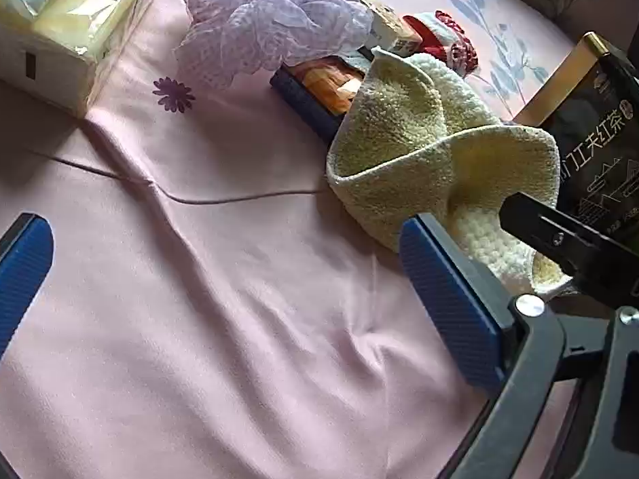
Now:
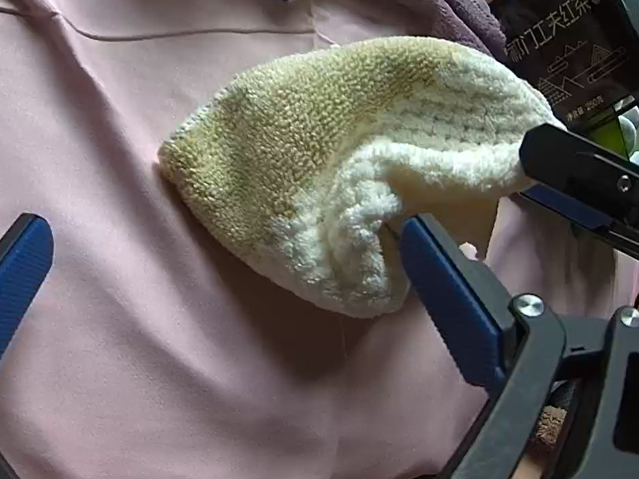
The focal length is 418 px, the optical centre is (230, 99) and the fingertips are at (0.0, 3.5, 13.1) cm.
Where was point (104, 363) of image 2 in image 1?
[179, 462]
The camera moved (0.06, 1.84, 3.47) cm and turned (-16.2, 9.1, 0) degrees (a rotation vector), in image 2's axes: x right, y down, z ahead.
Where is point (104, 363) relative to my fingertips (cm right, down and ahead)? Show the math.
In image 1: (179, 462)
Lens distortion: too large to triangulate
Estimated depth ~ 11.3 cm
Right of the camera ~ -4.2 cm
Down from the camera ~ 8.8 cm
From the fingertips = (right, down, depth) - fingertips = (-4.2, 8.8, 11.3) - (0.0, 3.5, 13.1) = (-4.2, 5.3, -1.8) cm
Between the fingers? no
